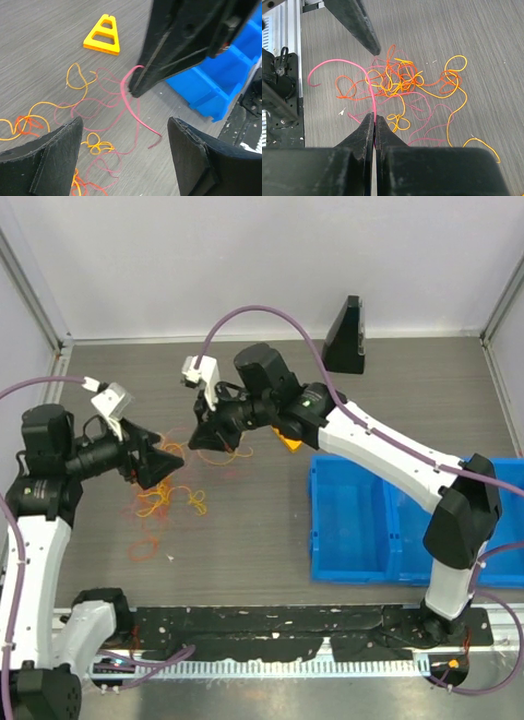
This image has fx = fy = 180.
Tell me whether pixel (508, 153) is closer to the camera than pixel (457, 49). Yes
Which is closest to the camera between pixel (407, 17) and pixel (405, 114)? Pixel (405, 114)
From where this photo was taken, how far away is pixel (423, 81)? No need to be exact. Around 16 in
What distance separates pixel (365, 80) from the camera? No need to be exact. Around 17 in
How far would I have to move to get from pixel (493, 38) to pixel (407, 17) in a straight line? No need to be exact. Around 8 in
depth of pixel (493, 38)
No need to be exact. Around 16 in
